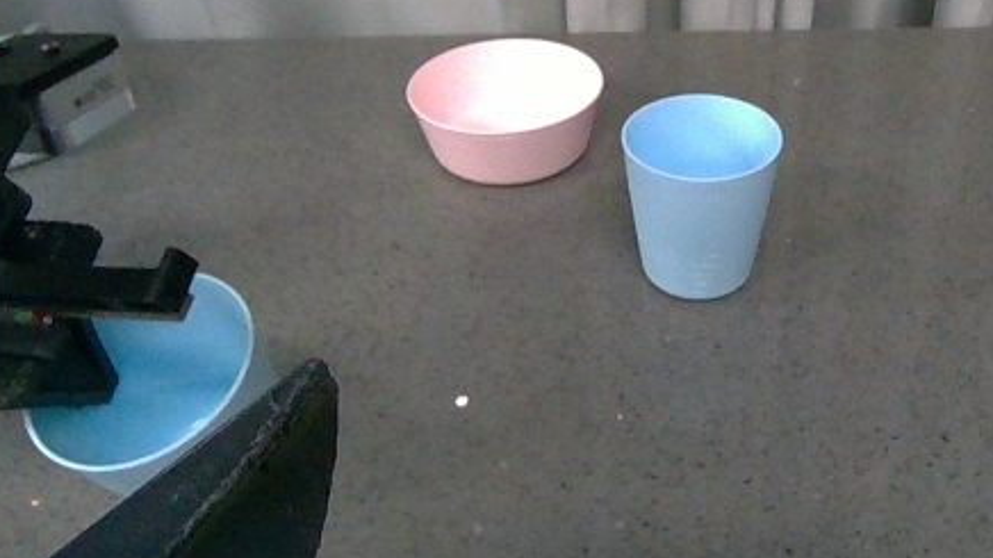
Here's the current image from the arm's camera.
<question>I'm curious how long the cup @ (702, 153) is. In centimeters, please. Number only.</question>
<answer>10.4</answer>
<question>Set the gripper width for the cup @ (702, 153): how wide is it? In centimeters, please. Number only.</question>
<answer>6.4</answer>
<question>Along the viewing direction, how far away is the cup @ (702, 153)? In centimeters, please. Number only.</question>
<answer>47.4</answer>
